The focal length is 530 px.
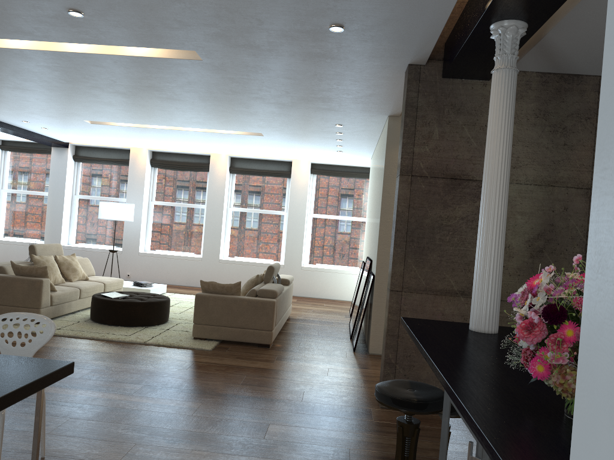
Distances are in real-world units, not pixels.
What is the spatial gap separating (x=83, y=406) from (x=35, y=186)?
393 inches

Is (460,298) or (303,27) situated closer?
(303,27)

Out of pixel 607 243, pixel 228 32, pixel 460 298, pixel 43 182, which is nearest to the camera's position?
pixel 607 243

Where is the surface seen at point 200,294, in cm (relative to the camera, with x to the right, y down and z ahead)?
(-132, 80, 658)

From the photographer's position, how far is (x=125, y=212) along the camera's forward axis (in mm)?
10864

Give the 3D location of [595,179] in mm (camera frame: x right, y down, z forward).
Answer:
(545, -96, 1005)

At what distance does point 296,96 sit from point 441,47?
1959mm

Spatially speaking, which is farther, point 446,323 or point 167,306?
point 167,306

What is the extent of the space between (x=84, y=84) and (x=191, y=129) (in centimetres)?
276

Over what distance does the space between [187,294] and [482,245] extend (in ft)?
26.8

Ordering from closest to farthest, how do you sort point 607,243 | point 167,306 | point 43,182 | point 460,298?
point 607,243
point 460,298
point 167,306
point 43,182

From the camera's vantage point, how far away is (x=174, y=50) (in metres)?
5.02

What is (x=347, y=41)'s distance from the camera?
4181 millimetres

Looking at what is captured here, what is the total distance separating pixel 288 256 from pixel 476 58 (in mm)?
8106

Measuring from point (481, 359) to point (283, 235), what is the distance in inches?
379

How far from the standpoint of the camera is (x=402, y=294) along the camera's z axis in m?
4.60

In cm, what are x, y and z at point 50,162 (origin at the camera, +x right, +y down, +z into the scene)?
(-604, -160, 1250)

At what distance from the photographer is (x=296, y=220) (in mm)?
11738

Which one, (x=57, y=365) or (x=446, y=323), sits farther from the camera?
(x=446, y=323)

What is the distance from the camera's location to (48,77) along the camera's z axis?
614 centimetres

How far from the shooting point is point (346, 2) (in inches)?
137

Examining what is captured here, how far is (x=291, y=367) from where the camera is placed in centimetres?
571

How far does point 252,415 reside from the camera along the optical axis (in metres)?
4.17
